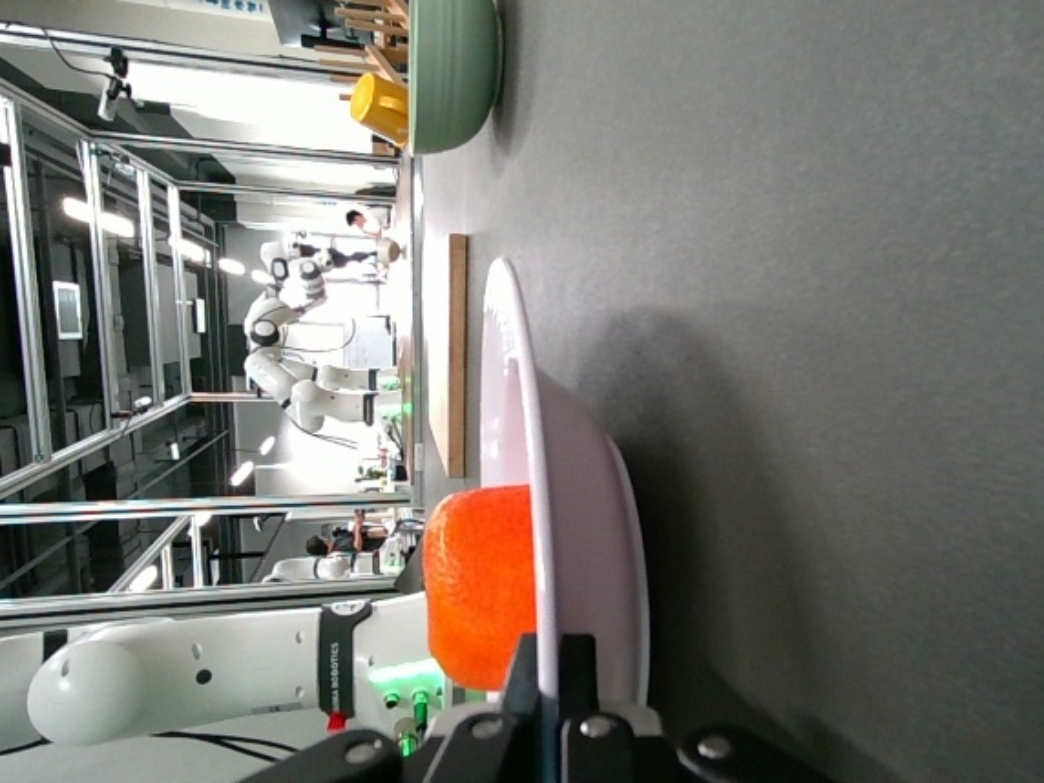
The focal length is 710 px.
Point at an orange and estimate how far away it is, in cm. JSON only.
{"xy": [479, 584], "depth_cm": 20.1}
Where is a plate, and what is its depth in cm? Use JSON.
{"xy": [588, 526], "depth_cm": 16.6}
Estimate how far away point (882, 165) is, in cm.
11.0
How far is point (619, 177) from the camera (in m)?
0.231
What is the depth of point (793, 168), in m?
0.134
